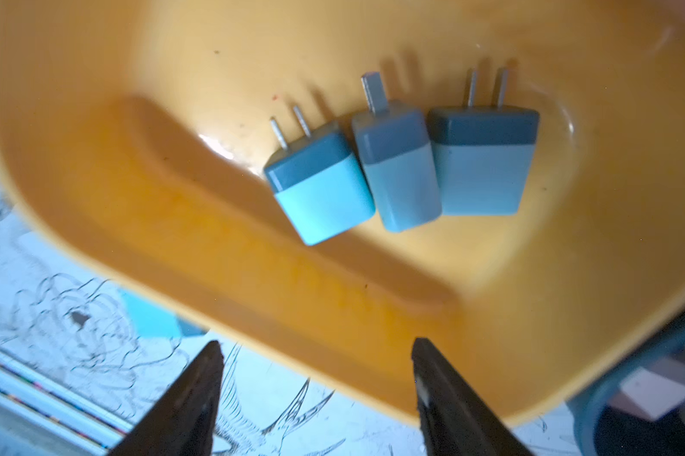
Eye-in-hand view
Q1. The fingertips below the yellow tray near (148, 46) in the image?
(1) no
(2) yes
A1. (2) yes

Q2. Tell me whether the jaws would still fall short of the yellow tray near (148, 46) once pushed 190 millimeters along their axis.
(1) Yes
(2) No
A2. (2) No

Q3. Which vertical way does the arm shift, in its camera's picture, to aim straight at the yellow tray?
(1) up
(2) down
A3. (1) up

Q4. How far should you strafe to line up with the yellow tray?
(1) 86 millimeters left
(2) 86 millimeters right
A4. (1) 86 millimeters left

